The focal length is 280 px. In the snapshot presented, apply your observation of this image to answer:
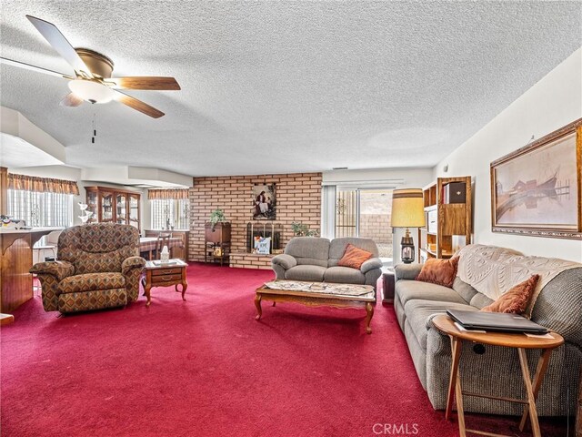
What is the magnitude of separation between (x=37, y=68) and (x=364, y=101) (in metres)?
2.36

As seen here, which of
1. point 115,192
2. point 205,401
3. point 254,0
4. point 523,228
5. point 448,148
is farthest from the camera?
point 115,192

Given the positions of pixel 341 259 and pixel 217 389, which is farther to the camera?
pixel 341 259

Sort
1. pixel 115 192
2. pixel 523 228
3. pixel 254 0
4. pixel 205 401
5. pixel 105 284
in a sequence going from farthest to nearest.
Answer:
pixel 115 192, pixel 105 284, pixel 523 228, pixel 205 401, pixel 254 0

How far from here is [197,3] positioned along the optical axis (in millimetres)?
1409

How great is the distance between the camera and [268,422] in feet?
5.18

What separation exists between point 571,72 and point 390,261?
4.76m

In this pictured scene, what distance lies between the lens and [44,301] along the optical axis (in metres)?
3.21

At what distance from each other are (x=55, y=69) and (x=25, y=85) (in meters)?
0.51

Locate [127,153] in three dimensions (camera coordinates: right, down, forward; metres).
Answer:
(-2.72, -1.08, 4.74)

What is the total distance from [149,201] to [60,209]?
2.12m

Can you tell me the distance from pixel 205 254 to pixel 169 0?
6203mm

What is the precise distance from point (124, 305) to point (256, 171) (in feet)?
12.4

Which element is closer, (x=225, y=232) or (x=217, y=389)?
(x=217, y=389)

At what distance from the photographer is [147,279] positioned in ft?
12.2

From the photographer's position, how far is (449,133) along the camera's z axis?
3490mm

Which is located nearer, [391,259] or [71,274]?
[71,274]

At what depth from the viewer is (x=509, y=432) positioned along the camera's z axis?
1.52 metres

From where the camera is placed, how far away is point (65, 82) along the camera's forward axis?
228cm

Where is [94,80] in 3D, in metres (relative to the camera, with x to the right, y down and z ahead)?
(-1.32, -0.92, 1.90)

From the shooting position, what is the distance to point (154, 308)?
11.7 feet

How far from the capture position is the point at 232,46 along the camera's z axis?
1.76 m

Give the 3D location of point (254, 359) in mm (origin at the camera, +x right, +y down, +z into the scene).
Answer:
(-296, 1130, 2287)
